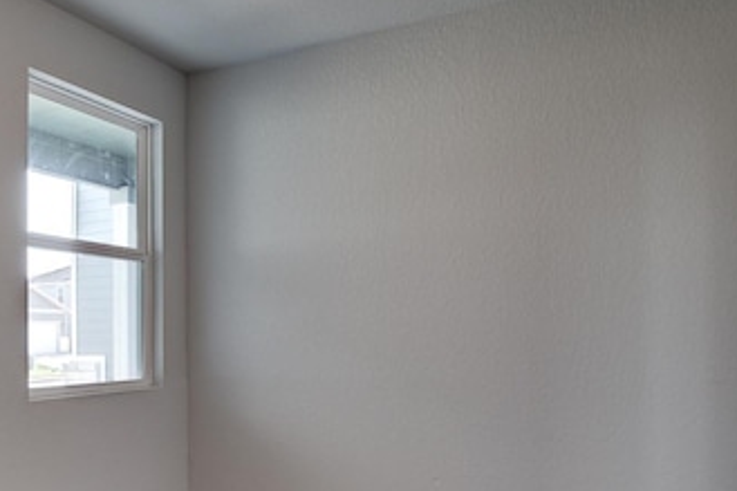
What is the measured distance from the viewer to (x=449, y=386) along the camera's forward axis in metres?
2.98

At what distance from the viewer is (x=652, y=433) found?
265cm

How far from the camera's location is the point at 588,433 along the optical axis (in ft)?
8.97

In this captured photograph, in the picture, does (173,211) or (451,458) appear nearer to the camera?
(451,458)

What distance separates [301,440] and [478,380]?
963mm

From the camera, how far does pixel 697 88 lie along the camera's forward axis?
2.75 metres

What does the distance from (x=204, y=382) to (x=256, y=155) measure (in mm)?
1254

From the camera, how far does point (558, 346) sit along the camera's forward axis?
2822 mm

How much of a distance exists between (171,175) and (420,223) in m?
1.39

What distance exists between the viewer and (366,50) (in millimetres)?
3321

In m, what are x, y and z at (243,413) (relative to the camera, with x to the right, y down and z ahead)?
(-0.68, 0.91, 3.38)

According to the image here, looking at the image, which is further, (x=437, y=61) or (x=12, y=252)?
(x=437, y=61)

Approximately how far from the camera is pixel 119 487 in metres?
2.99

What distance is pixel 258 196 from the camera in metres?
3.48

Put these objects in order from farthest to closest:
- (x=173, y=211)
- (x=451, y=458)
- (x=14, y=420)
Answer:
(x=173, y=211), (x=451, y=458), (x=14, y=420)

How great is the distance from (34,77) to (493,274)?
2.17 m

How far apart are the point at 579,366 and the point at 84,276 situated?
226 cm

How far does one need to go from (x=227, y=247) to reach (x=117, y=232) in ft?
1.91

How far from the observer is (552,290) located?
286 cm

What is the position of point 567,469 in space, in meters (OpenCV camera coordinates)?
(0.82, 0.95, 2.75)

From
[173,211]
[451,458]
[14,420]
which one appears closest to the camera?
[14,420]

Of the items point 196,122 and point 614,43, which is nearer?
point 614,43

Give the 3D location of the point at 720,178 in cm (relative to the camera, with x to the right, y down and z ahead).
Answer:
(130, -23, 267)
